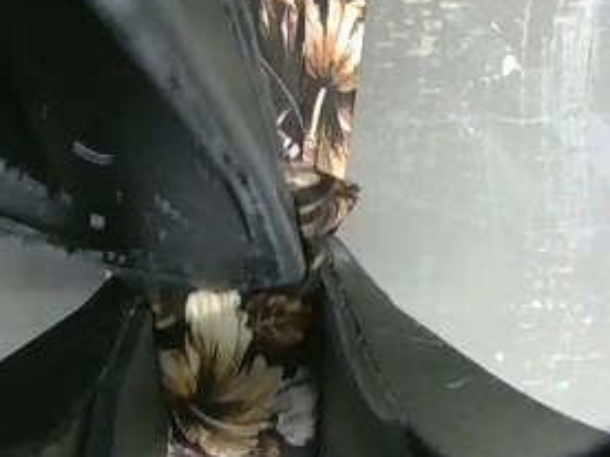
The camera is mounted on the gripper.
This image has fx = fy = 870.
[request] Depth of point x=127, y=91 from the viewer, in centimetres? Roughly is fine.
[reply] 8 cm
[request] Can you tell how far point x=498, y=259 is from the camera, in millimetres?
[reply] 156 mm
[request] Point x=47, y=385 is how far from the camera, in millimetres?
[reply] 84 mm
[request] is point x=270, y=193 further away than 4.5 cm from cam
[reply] yep
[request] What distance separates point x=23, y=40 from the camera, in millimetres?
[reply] 73 mm
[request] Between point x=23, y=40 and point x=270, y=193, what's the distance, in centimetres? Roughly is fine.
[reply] 3 cm
